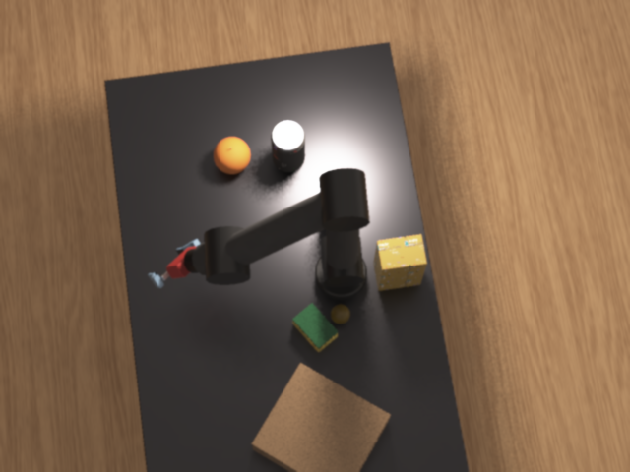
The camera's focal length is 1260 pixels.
How far is the box at (319, 427) from me, looking through this camera? Give it in feet. Reply in plain English.

Its depth is about 8.7 feet.

How far does the ball at (340, 314) lie from the point of view of this shot? Give it in feet. Reply in plain English.

Approximately 9.1 feet.

Please give distance of the box at (319, 427) from the spot at pixel (441, 286). Give it in feet. Reply in plain English.

About 3.1 feet.

